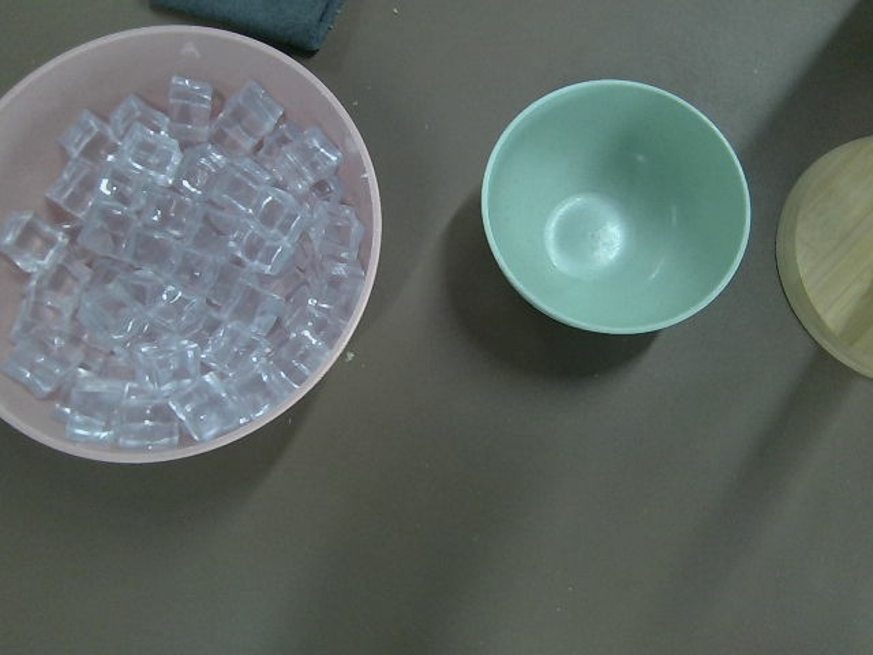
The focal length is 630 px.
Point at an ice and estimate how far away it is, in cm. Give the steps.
Location: (188, 108)
Opposite edges: (186, 145), (192, 80)
Size in the image = sqrt((192 - 186)**2 + (145 - 80)**2) = 65 px
True size ~ 3.2 cm
Depth = focal length * true size / size in the image = 630 * 3.2 / 65 = 31.0 cm
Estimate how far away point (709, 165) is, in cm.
33.1
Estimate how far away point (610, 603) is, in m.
0.334
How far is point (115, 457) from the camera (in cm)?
26.2
